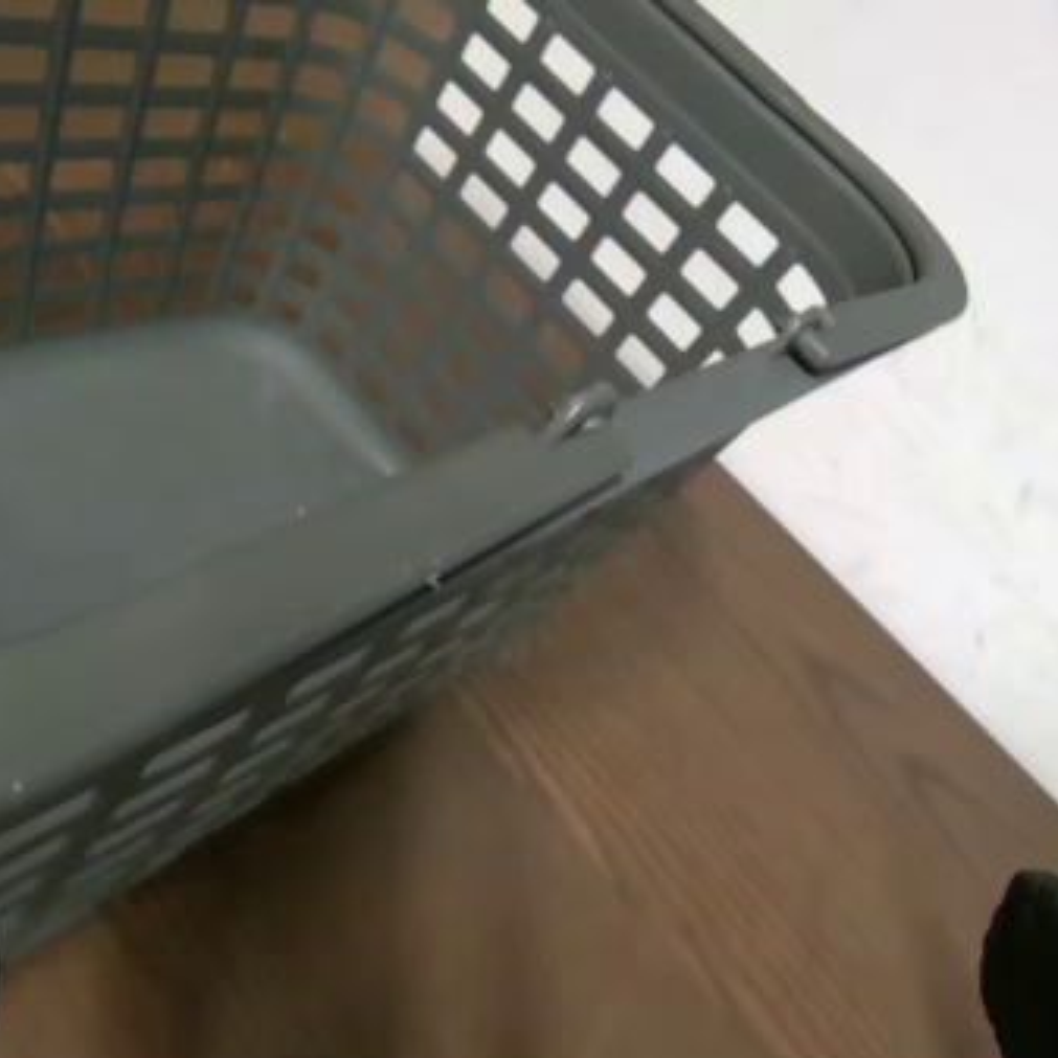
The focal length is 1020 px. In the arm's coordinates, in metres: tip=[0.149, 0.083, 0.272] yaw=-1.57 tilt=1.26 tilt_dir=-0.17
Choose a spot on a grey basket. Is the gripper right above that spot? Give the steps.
Grey basket: pixel (510, 193)
Going straight down, the gripper lands: below the image
Gap right in the image: about 0.059 m
Gap up in the image: about 0.376 m
Image right, in the arm's axes = (cos(yaw), sin(yaw)) = (cos(-1.57), sin(-1.57)) = (0.001, -1.000)
Image up, in the arm's axes = (-sin(yaw), cos(yaw)) = (1.000, 0.001)
Move = gap right * image right + gap up * image up = 0.059 * (0.001, -1.000) + 0.376 * (1.000, 0.001) = (0.376, -0.059) m
Goal = tip + move = (0.149, 0.083) + (0.376, -0.059) = (0.525, 0.024) m
Distance to move = sqrt(0.376^2 + (-0.059)^2) = 0.381 m
Lined up (within 0.02 m)? 0.381 >= 0.02, so no
